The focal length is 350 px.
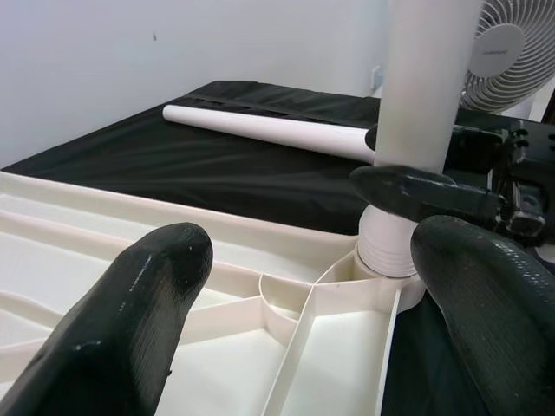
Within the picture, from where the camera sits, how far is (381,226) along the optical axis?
22.1cm

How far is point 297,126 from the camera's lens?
0.46 metres

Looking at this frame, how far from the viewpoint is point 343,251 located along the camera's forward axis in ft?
0.94

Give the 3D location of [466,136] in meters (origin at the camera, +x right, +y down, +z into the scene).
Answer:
(0.115, -0.042, 0.219)

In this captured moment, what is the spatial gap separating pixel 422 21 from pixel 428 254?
0.12m

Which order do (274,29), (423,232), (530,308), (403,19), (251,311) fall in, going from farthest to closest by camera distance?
(274,29) → (251,311) → (403,19) → (423,232) → (530,308)

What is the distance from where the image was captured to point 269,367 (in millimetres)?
218

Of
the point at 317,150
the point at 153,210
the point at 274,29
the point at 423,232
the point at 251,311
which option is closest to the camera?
the point at 423,232

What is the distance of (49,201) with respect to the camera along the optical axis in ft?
1.24

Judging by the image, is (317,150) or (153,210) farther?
(317,150)

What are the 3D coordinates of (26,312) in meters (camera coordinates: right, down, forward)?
(-0.191, 0.081, 0.266)

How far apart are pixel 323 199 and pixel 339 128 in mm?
112

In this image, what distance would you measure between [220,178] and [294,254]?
0.17m

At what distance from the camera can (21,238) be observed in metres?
0.33

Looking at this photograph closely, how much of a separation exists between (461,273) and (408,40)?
0.13 metres

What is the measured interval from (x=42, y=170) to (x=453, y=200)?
0.47 meters

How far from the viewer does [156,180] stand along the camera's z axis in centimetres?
42.6

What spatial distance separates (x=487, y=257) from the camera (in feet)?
0.24

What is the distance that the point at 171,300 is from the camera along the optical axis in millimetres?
76

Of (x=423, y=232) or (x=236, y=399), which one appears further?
(x=236, y=399)

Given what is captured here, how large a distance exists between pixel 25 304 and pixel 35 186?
0.16m

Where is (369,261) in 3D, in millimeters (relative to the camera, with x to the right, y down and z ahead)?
(61, 39, 243)
